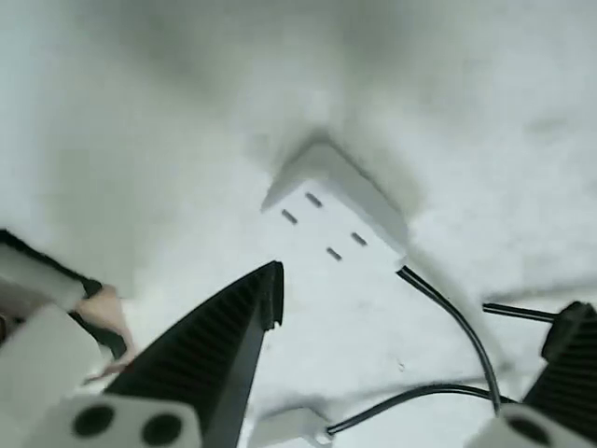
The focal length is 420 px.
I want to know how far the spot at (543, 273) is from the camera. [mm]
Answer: Estimated at 178 mm.
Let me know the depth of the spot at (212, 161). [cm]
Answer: Depth: 17.8 cm.
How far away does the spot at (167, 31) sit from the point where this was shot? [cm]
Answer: Looks like 15.0 cm.
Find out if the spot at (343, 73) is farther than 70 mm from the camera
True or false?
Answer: true
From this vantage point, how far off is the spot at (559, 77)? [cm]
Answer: I'd estimate 14.0 cm.
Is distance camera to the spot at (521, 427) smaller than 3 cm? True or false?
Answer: false
